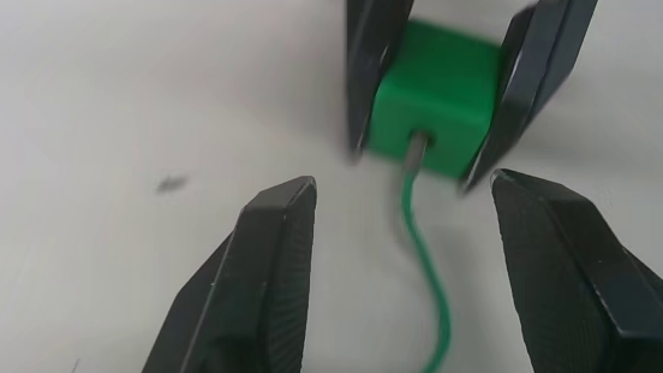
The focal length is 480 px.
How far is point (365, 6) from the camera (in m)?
0.118
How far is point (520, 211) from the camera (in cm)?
8.4
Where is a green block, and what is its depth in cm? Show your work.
Location: (441, 80)
Edges: (381, 81), (491, 116)
Size in pixels = sqrt((491 - 381)**2 + (116 - 81)**2) = 115 px
Actual size ~ 2.9 cm
Depth = focal length * actual size / size in pixels = 480 * 2.9 / 115 = 12.1 cm
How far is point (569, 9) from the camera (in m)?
0.112
